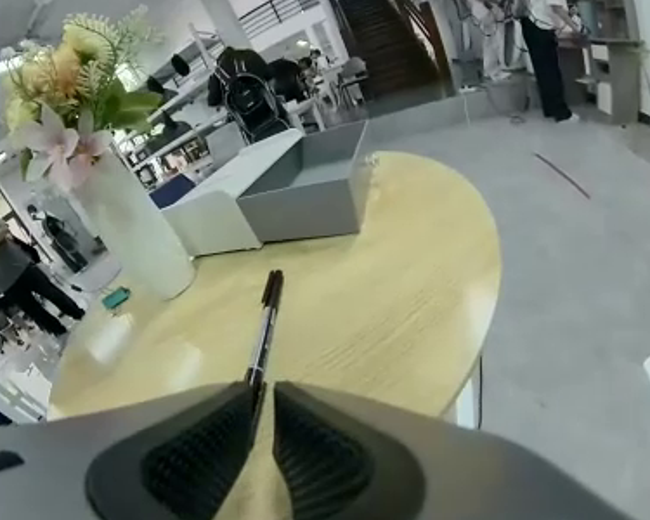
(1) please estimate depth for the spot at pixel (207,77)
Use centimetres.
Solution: 216.2
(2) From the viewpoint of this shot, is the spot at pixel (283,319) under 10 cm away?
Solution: No
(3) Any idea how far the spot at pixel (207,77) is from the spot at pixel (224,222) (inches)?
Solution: 111.8
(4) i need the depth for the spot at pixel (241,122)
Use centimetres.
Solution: 174.7
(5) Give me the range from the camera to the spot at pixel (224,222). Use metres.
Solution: 0.277
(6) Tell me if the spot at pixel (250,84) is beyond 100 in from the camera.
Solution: No
